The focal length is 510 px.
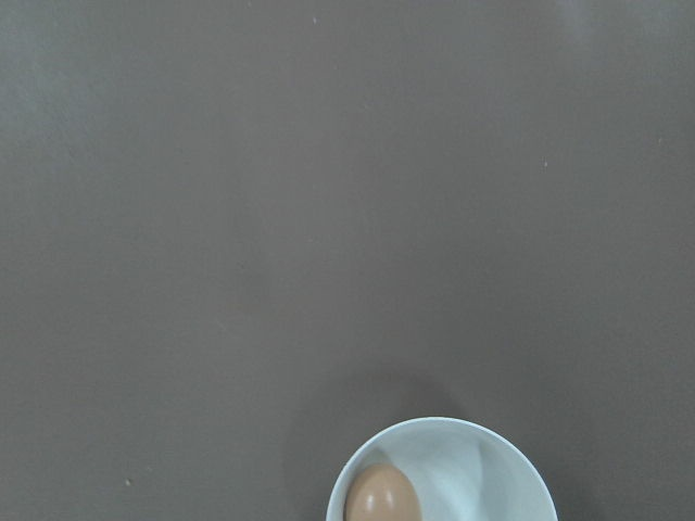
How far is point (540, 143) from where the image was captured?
31.2cm

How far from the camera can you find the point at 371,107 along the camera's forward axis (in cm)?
32.4

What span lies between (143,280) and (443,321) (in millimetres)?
194

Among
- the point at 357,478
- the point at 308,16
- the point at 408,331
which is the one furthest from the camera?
the point at 308,16

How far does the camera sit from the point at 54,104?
34.5 cm

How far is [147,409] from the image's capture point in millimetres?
322

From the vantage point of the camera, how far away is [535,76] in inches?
12.44

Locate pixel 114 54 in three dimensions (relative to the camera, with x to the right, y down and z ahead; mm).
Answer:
(-159, -142, 343)

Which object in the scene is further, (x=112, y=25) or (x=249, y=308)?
(x=112, y=25)

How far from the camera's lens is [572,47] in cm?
31.5

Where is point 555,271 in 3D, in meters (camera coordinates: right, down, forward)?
(0.125, 0.005, 0.306)

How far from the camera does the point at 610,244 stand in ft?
0.997

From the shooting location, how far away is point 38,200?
1.115 ft

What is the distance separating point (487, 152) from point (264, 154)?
5.57 inches

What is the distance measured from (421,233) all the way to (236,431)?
0.169 metres

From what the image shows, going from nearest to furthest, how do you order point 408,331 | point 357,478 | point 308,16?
1. point 357,478
2. point 408,331
3. point 308,16

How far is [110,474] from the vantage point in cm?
32.0

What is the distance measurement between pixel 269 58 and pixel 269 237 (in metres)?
0.119

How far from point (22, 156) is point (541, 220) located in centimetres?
34.6

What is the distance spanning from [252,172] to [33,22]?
0.639ft

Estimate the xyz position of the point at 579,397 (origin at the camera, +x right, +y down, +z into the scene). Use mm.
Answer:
(137, 80, 299)

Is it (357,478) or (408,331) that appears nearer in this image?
(357,478)
